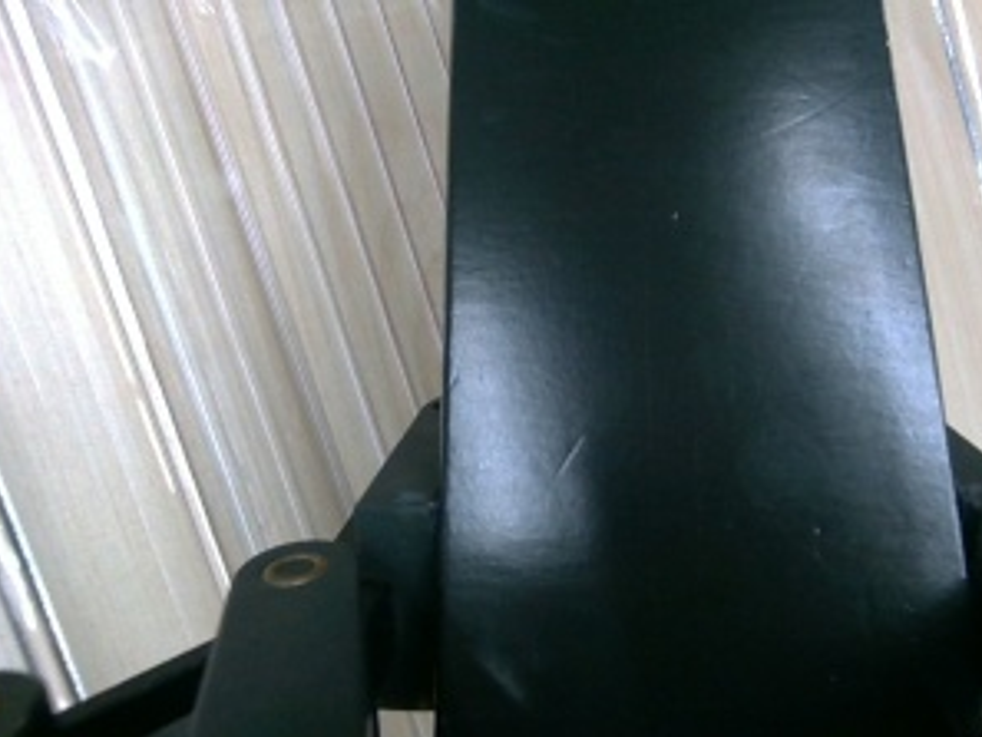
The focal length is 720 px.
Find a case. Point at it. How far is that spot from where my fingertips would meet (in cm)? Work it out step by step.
Where the fingertips would meet: at (660, 451), depth ≈ 11.2 cm
Case: at (699, 332), depth ≈ 7.6 cm
Ahead = object depth − fingertip depth = 7.6 − 11.2 = -3.6 cm
Right of the fingertips ≈ 0.1 cm
Down from the fingertips ≈ -1.5 cm
Straight-line distance = √(ahead² + right² + down²) = √((-3.6)² + 0.1² + (-1.5)²) = 3.9 cm
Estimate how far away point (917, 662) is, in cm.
7.1
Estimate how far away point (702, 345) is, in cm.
7.6
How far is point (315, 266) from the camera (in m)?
0.163
